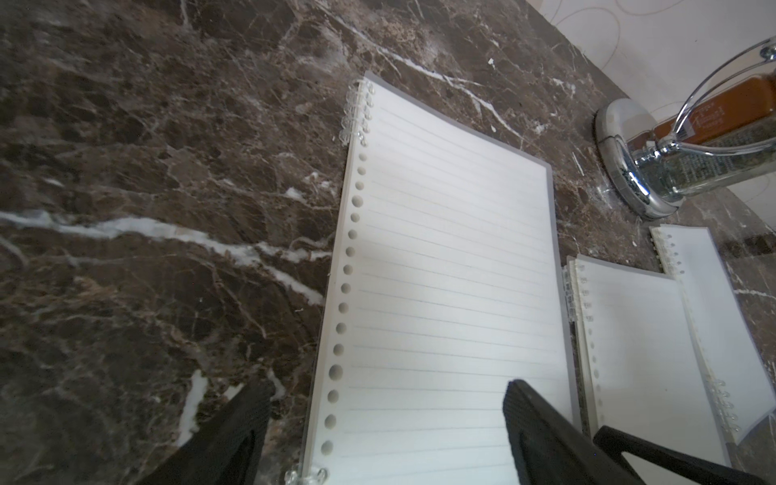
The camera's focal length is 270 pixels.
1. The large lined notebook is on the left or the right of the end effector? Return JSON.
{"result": "right"}
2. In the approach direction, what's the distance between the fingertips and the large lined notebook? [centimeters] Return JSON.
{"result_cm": 9.6}
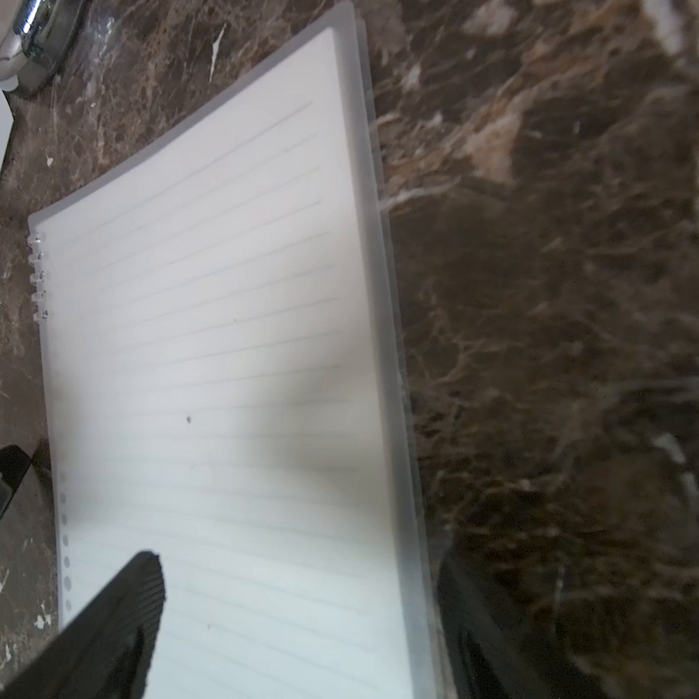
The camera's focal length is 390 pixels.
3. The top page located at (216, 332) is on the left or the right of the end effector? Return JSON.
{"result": "left"}
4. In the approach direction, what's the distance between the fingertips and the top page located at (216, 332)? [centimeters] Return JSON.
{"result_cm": 6.8}
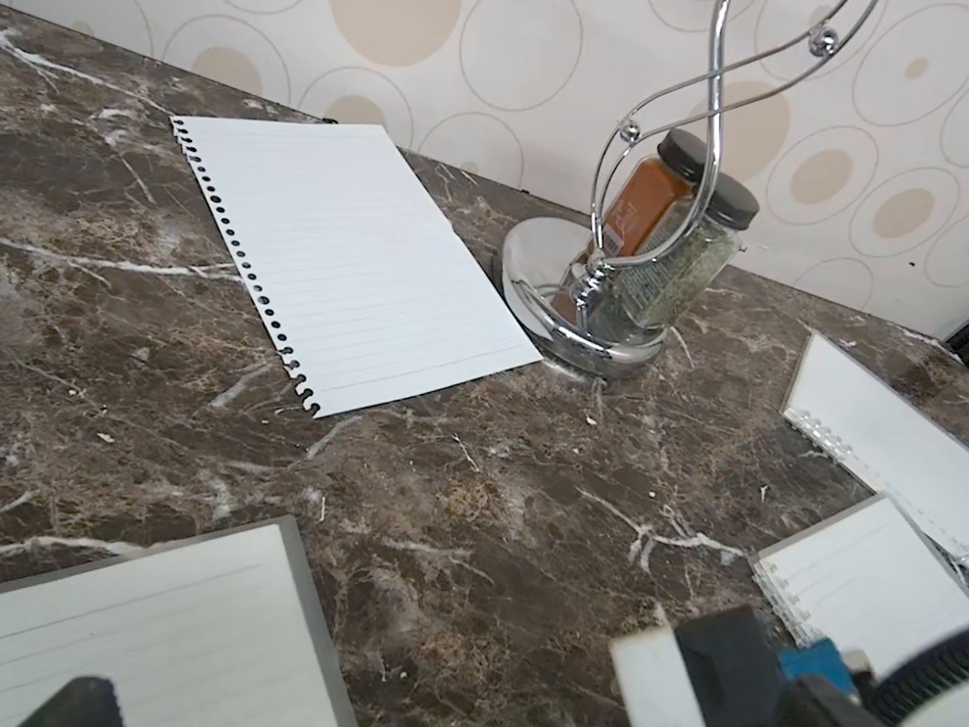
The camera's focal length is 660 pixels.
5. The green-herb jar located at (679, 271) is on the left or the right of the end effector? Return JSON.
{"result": "right"}
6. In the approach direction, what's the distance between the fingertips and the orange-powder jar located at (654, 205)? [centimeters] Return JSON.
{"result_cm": 39.5}
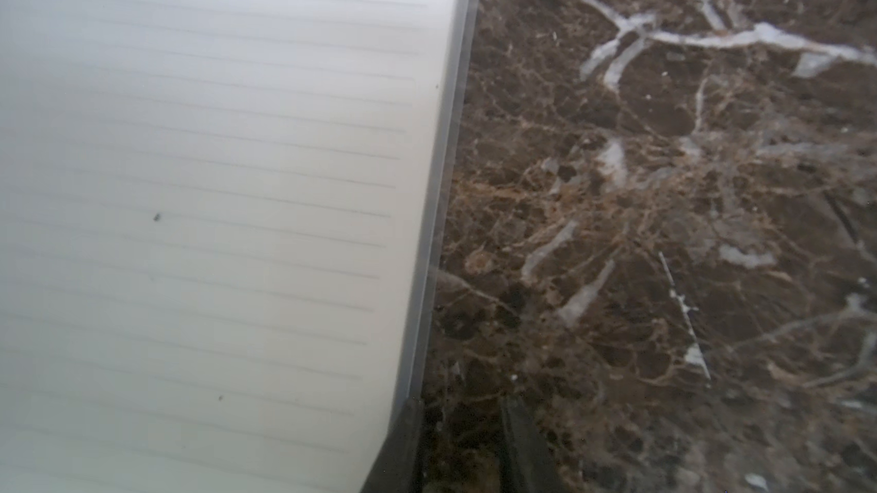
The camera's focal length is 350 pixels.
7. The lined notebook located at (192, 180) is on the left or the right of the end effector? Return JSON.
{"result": "left"}
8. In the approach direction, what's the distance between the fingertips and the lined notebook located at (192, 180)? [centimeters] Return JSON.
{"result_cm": 4.7}
